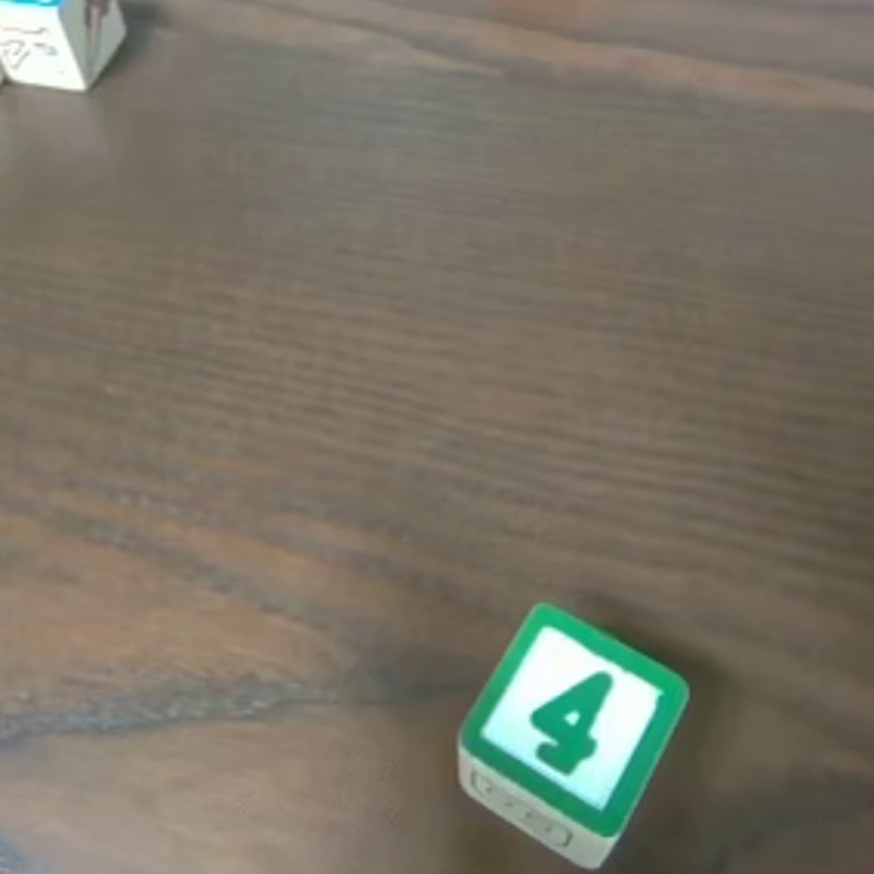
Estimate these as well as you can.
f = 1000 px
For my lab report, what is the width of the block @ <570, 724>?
About 1.1 in across.
